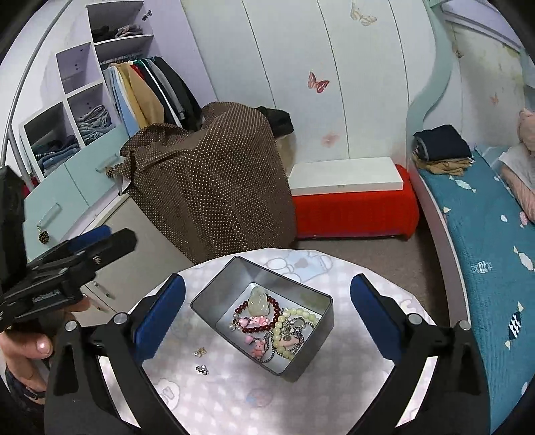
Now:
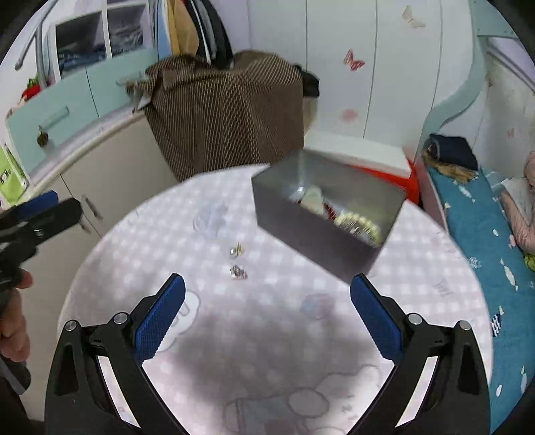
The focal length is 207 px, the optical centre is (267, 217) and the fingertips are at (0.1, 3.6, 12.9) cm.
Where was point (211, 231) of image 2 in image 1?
[183, 334]
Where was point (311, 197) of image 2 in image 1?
[257, 296]
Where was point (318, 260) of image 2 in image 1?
[260, 361]
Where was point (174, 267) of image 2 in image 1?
[159, 363]
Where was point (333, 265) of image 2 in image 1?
[272, 365]
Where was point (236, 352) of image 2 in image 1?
[203, 426]
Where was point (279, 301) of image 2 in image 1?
[231, 393]
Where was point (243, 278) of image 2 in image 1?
[205, 374]
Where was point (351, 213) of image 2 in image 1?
[295, 308]
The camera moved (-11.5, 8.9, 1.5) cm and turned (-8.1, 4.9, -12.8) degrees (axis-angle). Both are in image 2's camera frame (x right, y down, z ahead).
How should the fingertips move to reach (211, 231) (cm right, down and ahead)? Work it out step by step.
Match in image 1: (183, 334)
Lens distortion: too large to triangulate
Depth: about 25.6 cm
Right of the camera: about -7.1 cm
Down from the camera: about 1.7 cm
From the fingertips = (right, down, depth) - fingertips = (-7.1, 1.7, 25.6) - (0.1, 3.6, 12.9) = (-7.2, -1.9, 12.7) cm
Between the fingers? no
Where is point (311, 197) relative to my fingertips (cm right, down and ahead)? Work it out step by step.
Match in image 1: (257, 296)
Lens distortion: small
Corrected for the turn = (257, 296) rotated by (8.1, -4.9, 12.8) degrees = (226, 259)
Parallax in x = 226 - 311 = -85 px
Pixels from centre = 226 - 267 = -41 px
Depth = (focal length * move right - pixels from centre * move ahead) / parallax = (207 * (-11.5) - (-41) * 1.5) / (-85) = (-2380.5 - (-61.5)) / (-85) = -2319 / (-85) = 27.3 cm
Right of the camera: about 5.9 cm
Down from the camera: about -2.8 cm
From the fingertips = (right, down, depth) - fingertips = (5.9, -2.8, 27.3) - (0.1, 3.6, 12.9) = (5.8, -6.4, 14.4) cm
Between the fingers? no
